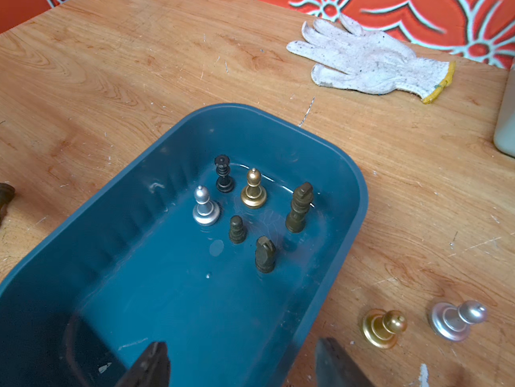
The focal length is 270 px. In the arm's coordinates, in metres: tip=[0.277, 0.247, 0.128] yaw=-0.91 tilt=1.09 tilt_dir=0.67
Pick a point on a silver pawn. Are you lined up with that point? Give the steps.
Silver pawn: pixel (452, 321)
Going straight down, the gripper lands at: (248, 381)
Error right in the picture ≈ 0.146 m
Error up in the picture ≈ 0.033 m
Picture right, in the arm's axes = (cos(yaw), sin(yaw)) = (cos(-0.91), sin(-0.91)) = (0.614, -0.790)
Picture up, in the arm's axes = (-sin(yaw), cos(yaw)) = (0.790, 0.614)
Move = error right × picture right + error up × picture up = 0.146 × (0.614, -0.790) + 0.033 × (0.790, 0.614) = (0.116, -0.095) m
Target = tip + move = (0.277, 0.247) + (0.116, -0.095) = (0.393, 0.152) m
Length of the move = √(0.116² + (-0.095)²) = 0.150 m
Lined up (within 0.02 m)? 0.150 ≥ 0.02, so no
